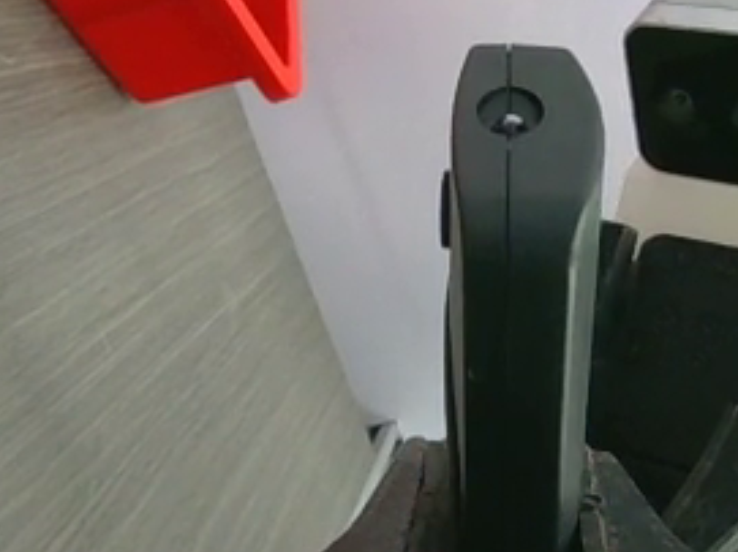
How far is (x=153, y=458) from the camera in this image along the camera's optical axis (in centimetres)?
45.3

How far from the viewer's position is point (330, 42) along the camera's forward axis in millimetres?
711

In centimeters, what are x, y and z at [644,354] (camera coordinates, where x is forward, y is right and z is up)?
(23.4, 6.2, -1.8)

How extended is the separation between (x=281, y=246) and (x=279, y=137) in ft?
0.321

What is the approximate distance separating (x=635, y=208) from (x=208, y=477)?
29.3 cm

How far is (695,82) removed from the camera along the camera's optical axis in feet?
0.760

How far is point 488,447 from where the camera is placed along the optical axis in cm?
9.5

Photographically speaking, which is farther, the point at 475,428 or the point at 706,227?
the point at 706,227

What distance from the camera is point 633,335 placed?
0.776ft

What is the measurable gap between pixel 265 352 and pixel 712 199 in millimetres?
384

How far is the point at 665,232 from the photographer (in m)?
0.251

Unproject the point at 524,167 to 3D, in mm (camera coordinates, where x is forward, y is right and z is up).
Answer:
(89, 13, 9)

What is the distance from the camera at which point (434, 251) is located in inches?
29.15

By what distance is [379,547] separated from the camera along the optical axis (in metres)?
0.101

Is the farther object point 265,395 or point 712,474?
point 265,395

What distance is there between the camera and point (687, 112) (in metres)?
0.237

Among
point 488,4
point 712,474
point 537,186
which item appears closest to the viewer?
point 537,186

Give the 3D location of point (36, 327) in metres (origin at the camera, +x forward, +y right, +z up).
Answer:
(0.405, -0.117, -0.019)

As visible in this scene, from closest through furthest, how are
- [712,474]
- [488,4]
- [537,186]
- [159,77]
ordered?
[537,186], [712,474], [159,77], [488,4]

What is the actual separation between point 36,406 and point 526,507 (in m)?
0.321

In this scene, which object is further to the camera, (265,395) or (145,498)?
(265,395)

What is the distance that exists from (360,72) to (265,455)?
277 millimetres

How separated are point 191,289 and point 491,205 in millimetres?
456
